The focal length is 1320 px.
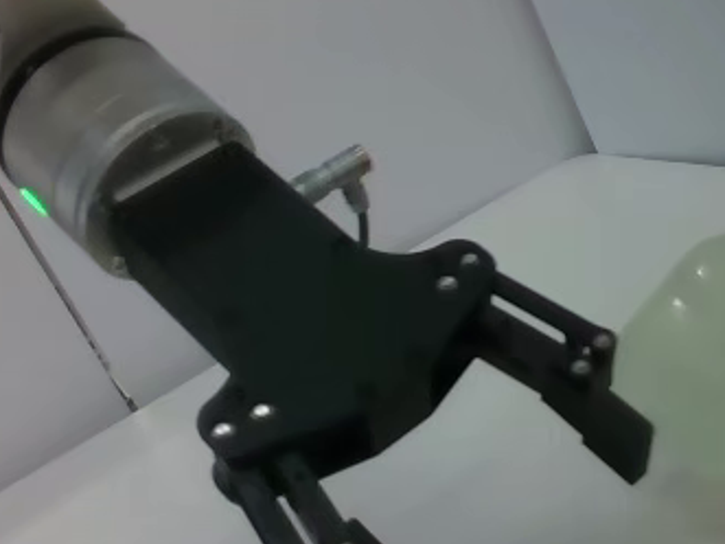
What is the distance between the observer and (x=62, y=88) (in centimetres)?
37.8

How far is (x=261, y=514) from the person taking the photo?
329 mm

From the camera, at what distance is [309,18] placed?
861mm

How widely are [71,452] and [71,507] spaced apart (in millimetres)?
85

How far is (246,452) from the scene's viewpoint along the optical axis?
12.90 inches

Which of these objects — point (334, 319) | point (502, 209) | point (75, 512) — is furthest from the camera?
point (502, 209)

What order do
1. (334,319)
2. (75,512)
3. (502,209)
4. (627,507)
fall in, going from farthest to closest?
(502,209) → (75,512) → (627,507) → (334,319)

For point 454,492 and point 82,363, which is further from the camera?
point 82,363

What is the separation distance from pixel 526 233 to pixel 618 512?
362mm

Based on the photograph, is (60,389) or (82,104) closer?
(82,104)

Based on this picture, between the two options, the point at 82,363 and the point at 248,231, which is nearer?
the point at 248,231

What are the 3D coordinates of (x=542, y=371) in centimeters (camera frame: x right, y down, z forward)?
(4.9, 2.7, 36.0)

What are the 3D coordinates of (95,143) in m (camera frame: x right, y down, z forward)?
(-0.071, -0.034, 0.368)

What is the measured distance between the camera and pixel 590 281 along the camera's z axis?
0.721 metres

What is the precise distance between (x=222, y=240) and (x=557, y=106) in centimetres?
60.4

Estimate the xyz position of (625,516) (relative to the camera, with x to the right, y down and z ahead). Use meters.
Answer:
(0.099, 0.093, 0.493)

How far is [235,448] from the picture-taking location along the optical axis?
0.329 meters

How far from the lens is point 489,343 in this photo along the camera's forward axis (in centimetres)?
36.4

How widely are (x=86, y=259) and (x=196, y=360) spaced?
96 millimetres

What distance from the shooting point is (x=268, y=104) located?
862 mm

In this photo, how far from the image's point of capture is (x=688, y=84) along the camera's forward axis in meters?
0.780

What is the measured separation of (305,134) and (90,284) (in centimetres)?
16.4

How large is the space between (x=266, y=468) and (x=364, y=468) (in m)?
0.305
